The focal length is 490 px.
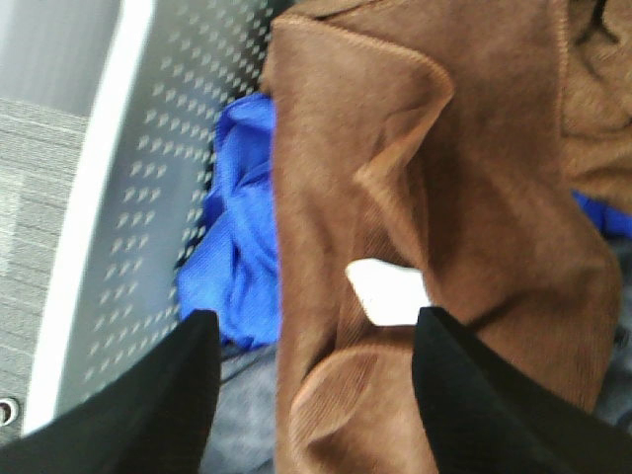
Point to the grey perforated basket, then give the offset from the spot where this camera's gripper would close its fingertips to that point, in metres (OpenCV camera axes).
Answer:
(168, 168), offset (-0.063, -0.052, 0.092)

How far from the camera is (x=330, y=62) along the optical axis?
228 millimetres

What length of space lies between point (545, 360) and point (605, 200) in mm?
78

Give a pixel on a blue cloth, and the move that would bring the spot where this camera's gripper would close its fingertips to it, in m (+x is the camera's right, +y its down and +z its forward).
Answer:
(237,246), offset (-0.039, -0.016, 0.130)

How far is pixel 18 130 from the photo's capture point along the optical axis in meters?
1.228

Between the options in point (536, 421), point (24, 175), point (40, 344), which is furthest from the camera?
point (24, 175)

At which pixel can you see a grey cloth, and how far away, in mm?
[248, 416], 240 mm

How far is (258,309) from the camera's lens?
9.56 inches

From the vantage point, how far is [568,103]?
0.724 feet

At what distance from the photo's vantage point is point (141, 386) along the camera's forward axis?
0.268 ft

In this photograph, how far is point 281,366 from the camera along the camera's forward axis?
21.5cm

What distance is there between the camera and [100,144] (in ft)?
0.555

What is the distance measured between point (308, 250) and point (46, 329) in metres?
0.104

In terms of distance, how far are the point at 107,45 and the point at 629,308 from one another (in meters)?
0.356

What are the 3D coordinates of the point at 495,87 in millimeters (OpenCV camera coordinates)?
(83, -59, 224)

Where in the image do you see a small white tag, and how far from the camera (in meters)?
(387,290), 0.187 meters

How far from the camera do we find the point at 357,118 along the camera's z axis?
23.1 centimetres

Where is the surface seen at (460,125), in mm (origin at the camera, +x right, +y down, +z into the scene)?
(70, -43, 233)

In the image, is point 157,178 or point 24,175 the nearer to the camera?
point 157,178

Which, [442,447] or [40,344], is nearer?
[442,447]

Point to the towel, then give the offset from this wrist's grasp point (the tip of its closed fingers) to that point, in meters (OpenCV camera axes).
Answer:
[396,168], offset (0.025, -0.046, 0.029)
